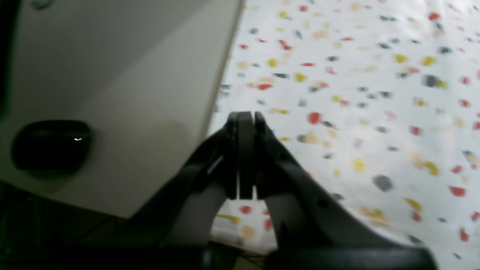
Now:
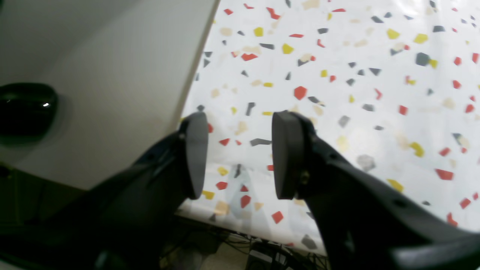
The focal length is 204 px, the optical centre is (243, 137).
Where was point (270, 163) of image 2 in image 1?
hidden
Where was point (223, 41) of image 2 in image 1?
[240, 74]
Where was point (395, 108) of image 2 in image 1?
[407, 129]
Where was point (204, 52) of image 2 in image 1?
[221, 85]
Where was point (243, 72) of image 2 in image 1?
[259, 101]
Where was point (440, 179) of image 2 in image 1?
[453, 195]
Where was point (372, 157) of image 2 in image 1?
[388, 177]
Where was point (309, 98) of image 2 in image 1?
[323, 123]
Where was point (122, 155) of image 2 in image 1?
[153, 183]
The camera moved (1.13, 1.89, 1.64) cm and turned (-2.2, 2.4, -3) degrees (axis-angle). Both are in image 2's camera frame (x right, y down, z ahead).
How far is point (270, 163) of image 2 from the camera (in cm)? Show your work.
In image 1: hidden, so can't triangulate
Depth ~ 18.4 cm
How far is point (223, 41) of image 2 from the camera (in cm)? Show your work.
In image 1: (240, 74)
Lens distortion: small
Without the rotation = (240, 74) rotated by (2.2, -2.4, 3) degrees = (235, 65)
Disparity in y = 65 - 41 = 24 px
Pixels from centre = 65 - 137 = -72 px
Depth = (focal length * move down - pixels from centre * move ahead) / disparity = (204 * 1.89 - (-72) * 1.64) / 24 = (385.56 - (-118.08)) / 24 = 503.64 / 24 = 21.0 cm
